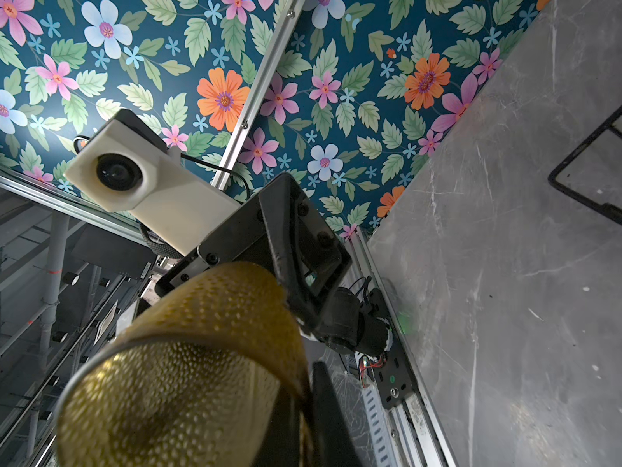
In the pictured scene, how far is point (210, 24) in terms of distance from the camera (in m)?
0.495

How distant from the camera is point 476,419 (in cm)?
32.0

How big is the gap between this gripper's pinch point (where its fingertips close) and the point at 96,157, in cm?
14.3

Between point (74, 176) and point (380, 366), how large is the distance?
1.559 ft

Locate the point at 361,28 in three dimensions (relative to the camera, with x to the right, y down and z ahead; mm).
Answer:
(101, -388, 518)

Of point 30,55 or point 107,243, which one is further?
point 107,243

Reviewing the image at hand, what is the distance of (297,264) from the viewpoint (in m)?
0.114

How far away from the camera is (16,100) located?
1.759ft

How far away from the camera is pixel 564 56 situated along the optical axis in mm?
391

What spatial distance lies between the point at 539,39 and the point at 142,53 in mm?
731

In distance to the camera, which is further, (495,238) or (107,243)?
(107,243)

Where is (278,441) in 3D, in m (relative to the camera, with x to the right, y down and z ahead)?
(-0.008, 0.045, 0.062)

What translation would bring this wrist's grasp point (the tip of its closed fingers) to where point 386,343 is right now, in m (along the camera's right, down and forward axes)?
(0.133, 0.130, 0.366)

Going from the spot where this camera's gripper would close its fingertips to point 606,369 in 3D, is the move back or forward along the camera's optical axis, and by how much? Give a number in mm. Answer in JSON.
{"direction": "forward", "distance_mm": 149}

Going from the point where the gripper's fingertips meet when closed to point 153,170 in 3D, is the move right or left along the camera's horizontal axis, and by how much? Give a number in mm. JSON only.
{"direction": "left", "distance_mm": 84}

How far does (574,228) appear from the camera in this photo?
305mm

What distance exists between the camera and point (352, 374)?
0.524 metres

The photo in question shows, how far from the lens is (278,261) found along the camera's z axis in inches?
4.21

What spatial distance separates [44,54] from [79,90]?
0.074 meters

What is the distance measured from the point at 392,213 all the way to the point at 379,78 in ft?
0.920

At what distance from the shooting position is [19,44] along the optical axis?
491mm

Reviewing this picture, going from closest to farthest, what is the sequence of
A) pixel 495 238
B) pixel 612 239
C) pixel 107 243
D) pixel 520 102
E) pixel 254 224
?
pixel 254 224, pixel 612 239, pixel 495 238, pixel 520 102, pixel 107 243

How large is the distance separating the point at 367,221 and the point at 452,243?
31.1cm

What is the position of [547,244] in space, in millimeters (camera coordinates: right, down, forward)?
(283, 13, 322)

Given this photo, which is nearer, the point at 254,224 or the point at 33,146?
the point at 254,224

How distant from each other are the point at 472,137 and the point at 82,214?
2.945ft

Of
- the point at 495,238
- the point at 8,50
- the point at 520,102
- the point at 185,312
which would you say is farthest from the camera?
the point at 8,50
